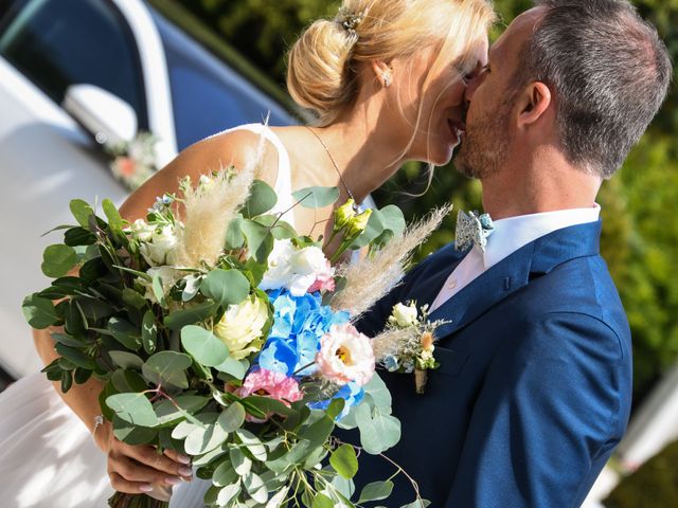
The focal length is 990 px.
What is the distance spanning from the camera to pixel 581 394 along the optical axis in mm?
2102

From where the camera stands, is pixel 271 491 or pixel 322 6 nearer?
pixel 271 491

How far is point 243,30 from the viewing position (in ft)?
28.0

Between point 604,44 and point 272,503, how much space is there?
4.60 feet

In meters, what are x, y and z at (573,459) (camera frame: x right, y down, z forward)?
(0.50, 0.44, 2.11)

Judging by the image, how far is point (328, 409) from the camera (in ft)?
6.44

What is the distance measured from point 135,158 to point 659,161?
223 inches

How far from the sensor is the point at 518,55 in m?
2.63

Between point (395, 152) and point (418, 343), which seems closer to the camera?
point (418, 343)

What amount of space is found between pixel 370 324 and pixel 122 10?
2.79 meters

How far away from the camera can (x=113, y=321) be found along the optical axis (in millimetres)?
2029

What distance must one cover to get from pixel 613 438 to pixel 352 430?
624 mm

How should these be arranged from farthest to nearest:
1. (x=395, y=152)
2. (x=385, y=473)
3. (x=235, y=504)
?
(x=395, y=152) → (x=385, y=473) → (x=235, y=504)

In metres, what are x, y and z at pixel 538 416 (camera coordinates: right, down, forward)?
(0.42, 0.34, 2.09)

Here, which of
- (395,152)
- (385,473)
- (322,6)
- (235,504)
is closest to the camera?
(235,504)

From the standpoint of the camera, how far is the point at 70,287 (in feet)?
6.88

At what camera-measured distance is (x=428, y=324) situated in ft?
7.55

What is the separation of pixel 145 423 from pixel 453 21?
1.51 meters

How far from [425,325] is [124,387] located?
73cm

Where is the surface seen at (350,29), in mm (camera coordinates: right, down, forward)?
(32, -647, 2836)

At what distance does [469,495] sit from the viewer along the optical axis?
83.3 inches

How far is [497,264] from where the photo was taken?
2447 mm

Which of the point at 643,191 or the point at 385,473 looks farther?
the point at 643,191
